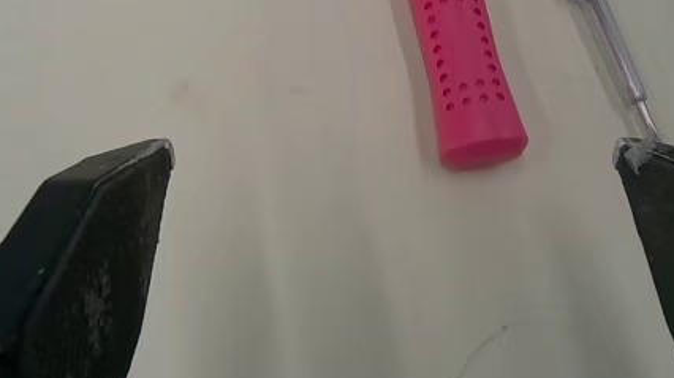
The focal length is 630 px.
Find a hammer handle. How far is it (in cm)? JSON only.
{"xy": [478, 125], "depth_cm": 17.2}
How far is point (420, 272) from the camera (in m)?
0.167
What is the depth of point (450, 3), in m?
0.190
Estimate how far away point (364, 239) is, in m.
0.170
